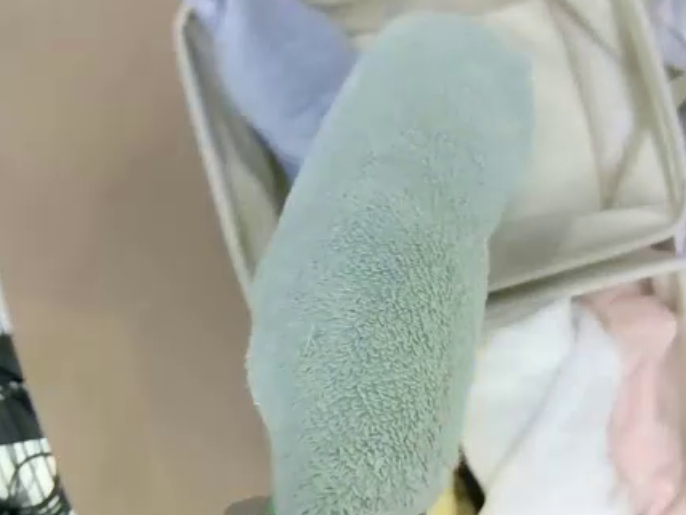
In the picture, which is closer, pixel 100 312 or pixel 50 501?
pixel 100 312

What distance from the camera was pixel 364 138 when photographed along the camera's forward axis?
13.3 centimetres

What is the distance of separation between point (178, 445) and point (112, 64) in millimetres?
339

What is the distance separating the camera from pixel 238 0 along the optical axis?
0.250 metres

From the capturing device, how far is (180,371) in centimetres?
47.7

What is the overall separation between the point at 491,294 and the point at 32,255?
0.400 metres

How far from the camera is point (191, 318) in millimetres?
472

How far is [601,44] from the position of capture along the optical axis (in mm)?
388

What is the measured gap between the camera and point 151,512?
493 millimetres

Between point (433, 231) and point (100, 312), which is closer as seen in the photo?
point (433, 231)

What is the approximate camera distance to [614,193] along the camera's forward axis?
0.395 metres

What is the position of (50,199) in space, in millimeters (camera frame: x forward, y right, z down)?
(476, -261, -55)

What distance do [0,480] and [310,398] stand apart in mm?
780

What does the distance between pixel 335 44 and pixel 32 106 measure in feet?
1.028

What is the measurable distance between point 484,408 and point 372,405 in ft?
0.811

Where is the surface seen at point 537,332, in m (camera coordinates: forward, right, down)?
(0.313, 0.110, 0.041)

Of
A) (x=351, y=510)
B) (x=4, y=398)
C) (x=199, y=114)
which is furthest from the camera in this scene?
(x=4, y=398)

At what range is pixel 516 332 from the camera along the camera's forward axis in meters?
0.314

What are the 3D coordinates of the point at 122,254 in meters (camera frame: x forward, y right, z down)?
(0.473, -0.188, -0.004)

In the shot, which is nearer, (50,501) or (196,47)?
(196,47)

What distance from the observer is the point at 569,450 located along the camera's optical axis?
314mm

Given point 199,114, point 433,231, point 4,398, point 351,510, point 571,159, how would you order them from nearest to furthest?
point 351,510, point 433,231, point 199,114, point 571,159, point 4,398

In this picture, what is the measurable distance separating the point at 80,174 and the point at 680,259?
465 millimetres
